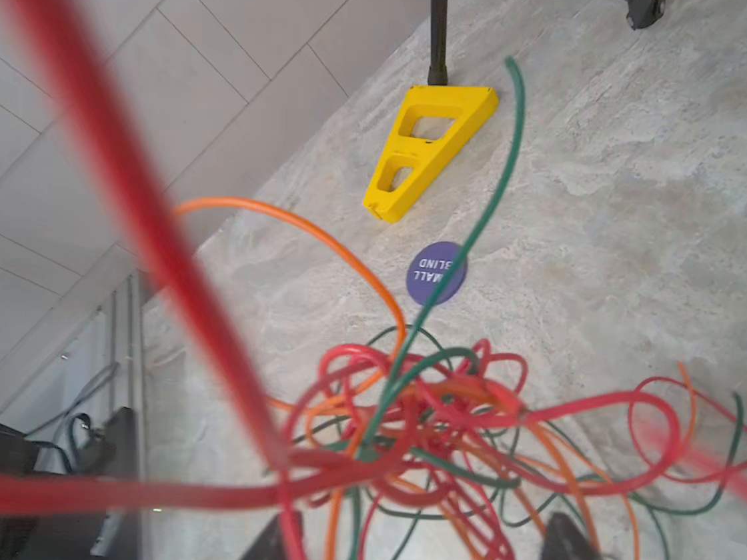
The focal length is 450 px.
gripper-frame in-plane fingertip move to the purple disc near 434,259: right 10 mm, then down 52 mm
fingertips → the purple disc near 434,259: 249 mm
